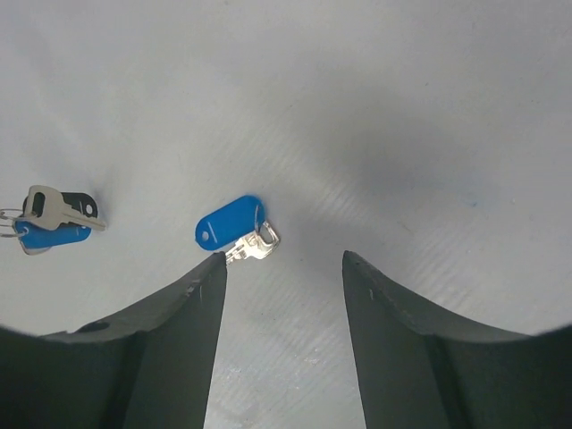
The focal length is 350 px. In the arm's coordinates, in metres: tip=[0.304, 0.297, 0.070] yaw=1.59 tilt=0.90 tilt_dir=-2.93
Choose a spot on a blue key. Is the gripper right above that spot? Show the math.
Blue key: at (231, 222)
Where the gripper would land: (309, 247)
Gap right in the image: about -0.047 m
Gap up in the image: about 0.015 m
Image right, in the arm's axes = (cos(yaw), sin(yaw)) = (cos(1.59), sin(1.59)) = (-0.019, 1.000)
Image up, in the arm's axes = (-sin(yaw), cos(yaw)) = (-1.000, -0.019)
Move = gap right * image right + gap up * image up = -0.047 * (-0.019, 1.000) + 0.015 * (-1.000, -0.019) = (-0.014, -0.047) m
Goal = tip + move = (0.304, 0.297) + (-0.014, -0.047) = (0.290, 0.250) m
Length of the move = sqrt((-0.014)^2 + (-0.047)^2) = 0.049 m
Lined up (within 0.02 m)? 0.049 >= 0.02, so no
